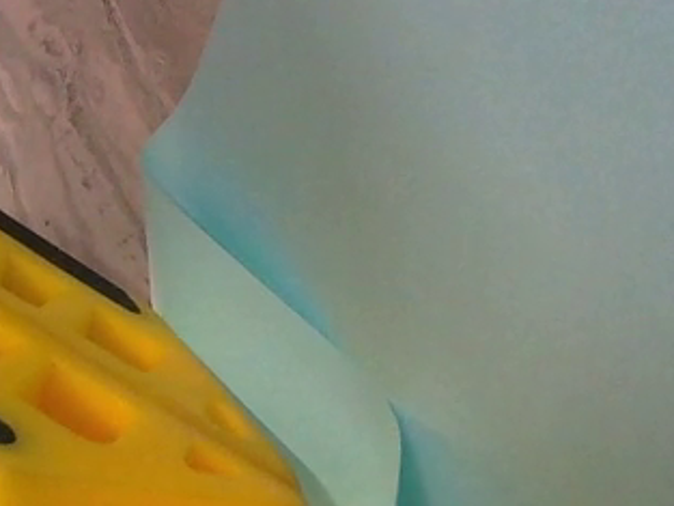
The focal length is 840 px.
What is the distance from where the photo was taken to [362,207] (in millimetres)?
102

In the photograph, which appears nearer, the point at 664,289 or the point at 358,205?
the point at 664,289

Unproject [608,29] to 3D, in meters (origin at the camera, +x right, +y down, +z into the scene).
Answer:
(0.026, -0.022, 0.080)

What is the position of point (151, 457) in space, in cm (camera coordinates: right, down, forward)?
(-1.7, 1.9, 8.0)

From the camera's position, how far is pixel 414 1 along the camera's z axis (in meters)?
0.096

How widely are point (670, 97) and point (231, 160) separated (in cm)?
6.2

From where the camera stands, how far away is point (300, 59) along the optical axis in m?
0.109

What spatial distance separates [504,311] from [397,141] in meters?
0.024

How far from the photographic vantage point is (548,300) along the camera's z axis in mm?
84

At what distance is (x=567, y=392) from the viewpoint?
0.272 feet

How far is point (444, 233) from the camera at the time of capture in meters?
0.093

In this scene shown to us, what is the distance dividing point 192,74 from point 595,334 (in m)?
0.072

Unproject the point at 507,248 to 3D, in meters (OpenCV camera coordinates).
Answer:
(0.018, 0.000, 0.088)

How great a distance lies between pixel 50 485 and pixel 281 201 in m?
0.053

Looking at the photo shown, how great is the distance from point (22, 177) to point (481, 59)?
0.331 feet

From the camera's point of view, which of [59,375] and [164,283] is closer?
[59,375]

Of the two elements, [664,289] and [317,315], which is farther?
[317,315]

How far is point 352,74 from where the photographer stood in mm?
103

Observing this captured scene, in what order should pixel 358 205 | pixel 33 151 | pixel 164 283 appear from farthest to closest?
pixel 33 151
pixel 164 283
pixel 358 205

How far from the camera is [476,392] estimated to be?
0.090 metres

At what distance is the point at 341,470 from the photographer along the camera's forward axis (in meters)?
0.100

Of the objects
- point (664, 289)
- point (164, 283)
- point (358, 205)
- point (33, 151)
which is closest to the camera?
point (664, 289)

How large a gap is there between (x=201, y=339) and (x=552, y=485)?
5.3 cm
